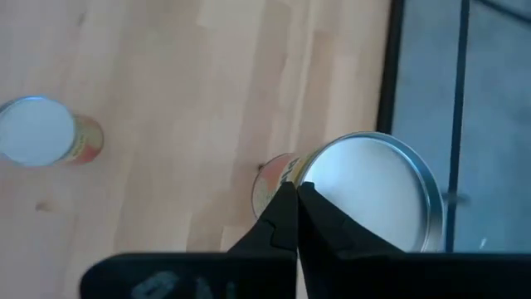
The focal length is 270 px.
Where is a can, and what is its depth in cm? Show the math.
Position in the image: (51, 136)
Opposite edges: (51, 100), (51, 164)
Apparent span = 164 - 100 = 64 px
Real span ≈ 6.2 cm
Distance from the camera = focal length * real span / apparent span = 270 * 6.2 / 64 = 26.2 cm
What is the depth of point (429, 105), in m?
1.602
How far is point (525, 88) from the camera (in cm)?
185.6
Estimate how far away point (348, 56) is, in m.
0.475
